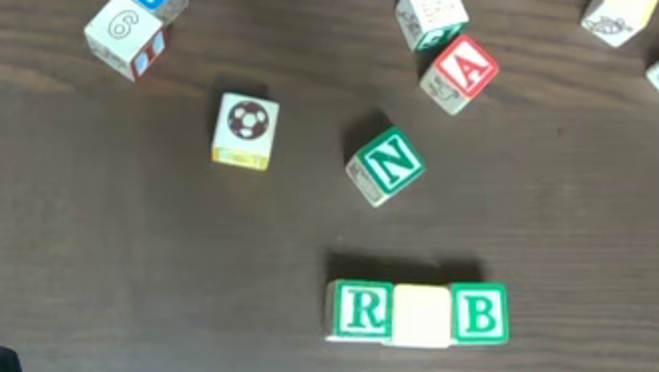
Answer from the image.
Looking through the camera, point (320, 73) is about 38.5 cm away.
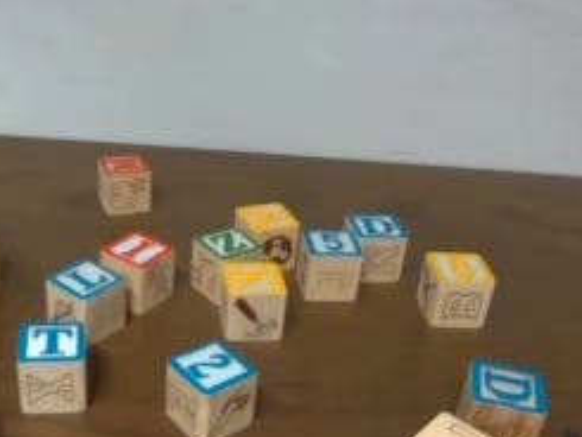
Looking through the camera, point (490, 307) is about 46.0 cm away.
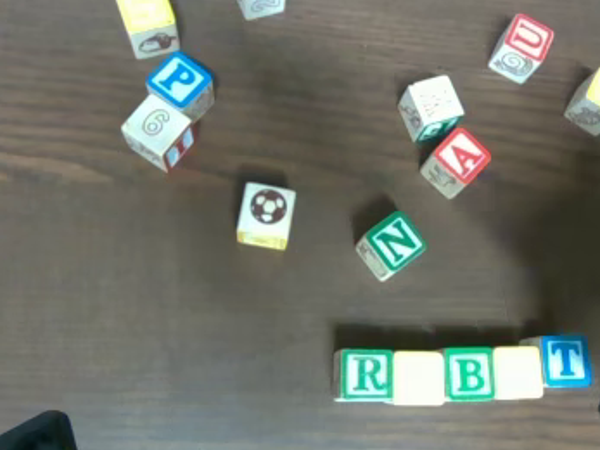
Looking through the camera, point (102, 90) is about 37.7 cm away.
